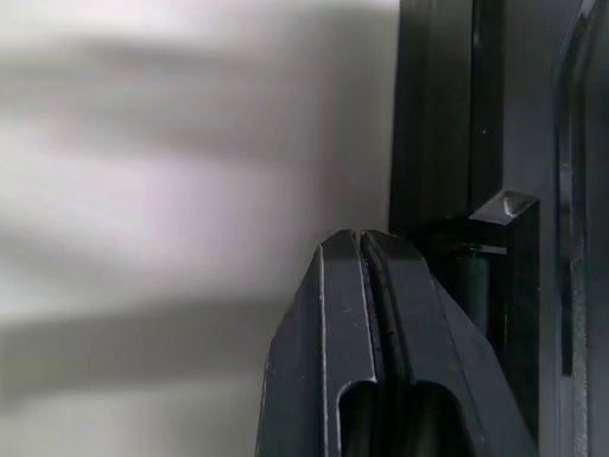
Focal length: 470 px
From where the picture was taken, the spot at [563, 42] is about 9.0 centimetres away.
From where the picture was taken, the spot at [75, 58] is about 9.7 centimetres away.
From where the picture was taken, the spot at [520, 355] is about 7.9 centimetres away.
From where the picture was taken, the spot at [251, 122] is about 10.7 centimetres away.
From where the picture was taken, the spot at [319, 278] is about 7.3 centimetres away.
